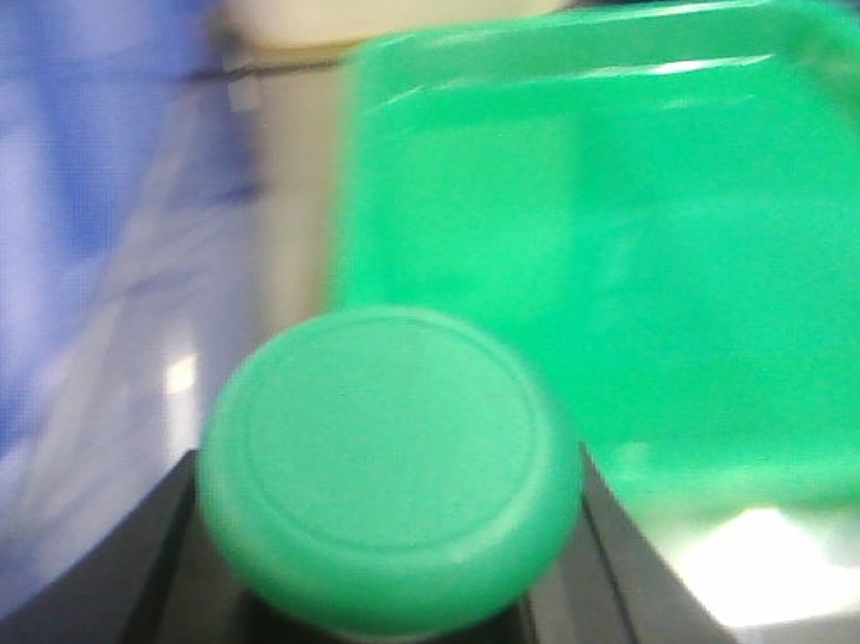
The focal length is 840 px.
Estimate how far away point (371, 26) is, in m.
0.506
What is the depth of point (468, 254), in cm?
36.4
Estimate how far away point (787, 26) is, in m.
0.473
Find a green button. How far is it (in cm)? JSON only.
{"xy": [390, 459], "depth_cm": 7.5}
